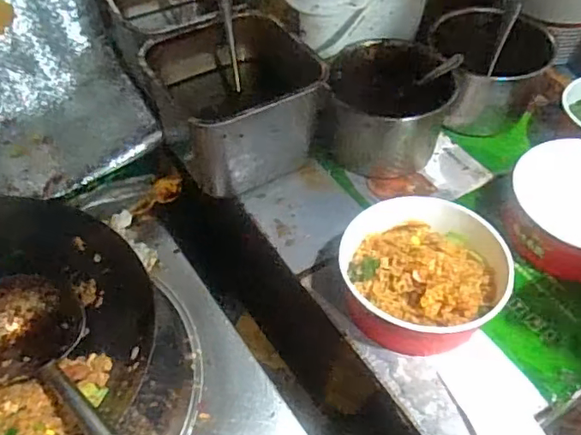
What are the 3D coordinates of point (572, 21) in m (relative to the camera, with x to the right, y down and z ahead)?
(0.440, -0.304, 0.926)

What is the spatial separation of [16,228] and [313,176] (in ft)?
1.189

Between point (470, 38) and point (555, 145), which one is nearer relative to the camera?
point (555, 145)

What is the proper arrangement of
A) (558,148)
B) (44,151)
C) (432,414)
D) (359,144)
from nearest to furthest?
(432,414) < (558,148) < (359,144) < (44,151)

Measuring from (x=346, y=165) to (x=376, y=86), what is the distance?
115 millimetres

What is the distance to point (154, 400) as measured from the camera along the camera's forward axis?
0.565m

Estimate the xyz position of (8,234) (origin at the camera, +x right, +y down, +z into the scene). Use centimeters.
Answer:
(-33.5, 2.1, 67.1)

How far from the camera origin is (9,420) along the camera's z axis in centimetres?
53.4

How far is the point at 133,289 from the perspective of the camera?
595 millimetres

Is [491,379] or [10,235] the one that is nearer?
[491,379]

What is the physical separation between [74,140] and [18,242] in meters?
0.206

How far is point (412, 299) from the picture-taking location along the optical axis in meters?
0.533

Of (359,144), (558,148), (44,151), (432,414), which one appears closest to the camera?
(432,414)

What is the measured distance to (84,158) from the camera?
2.605ft

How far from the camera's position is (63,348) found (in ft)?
2.012

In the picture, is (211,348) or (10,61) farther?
(10,61)

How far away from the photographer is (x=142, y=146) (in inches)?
30.75

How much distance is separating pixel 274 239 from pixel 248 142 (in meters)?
0.111

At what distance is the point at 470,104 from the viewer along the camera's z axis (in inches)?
29.25

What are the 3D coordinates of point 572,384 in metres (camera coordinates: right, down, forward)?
(0.266, 0.157, 0.525)

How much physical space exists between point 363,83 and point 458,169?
6.43 inches

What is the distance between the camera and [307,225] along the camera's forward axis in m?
0.659

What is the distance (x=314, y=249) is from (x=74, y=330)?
288mm
